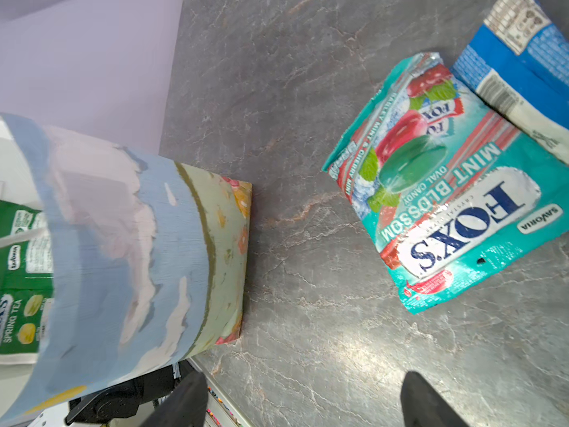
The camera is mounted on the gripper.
fingertip-to-green packet near 2,312 distance - 0.295 metres.
fingertip-to-teal packet near 456,190 distance - 0.166 metres.
